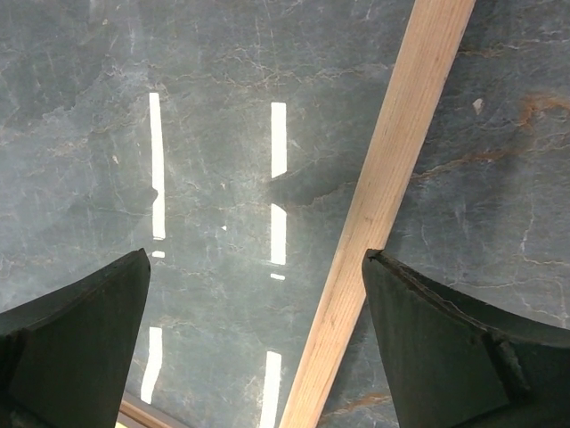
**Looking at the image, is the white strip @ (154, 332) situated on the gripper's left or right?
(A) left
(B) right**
A

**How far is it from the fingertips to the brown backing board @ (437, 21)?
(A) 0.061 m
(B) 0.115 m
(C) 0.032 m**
B

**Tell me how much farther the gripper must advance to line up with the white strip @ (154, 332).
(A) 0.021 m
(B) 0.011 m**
A

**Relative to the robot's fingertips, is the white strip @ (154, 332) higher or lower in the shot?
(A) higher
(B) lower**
B

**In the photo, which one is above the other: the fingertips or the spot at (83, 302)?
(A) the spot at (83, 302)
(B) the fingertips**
B

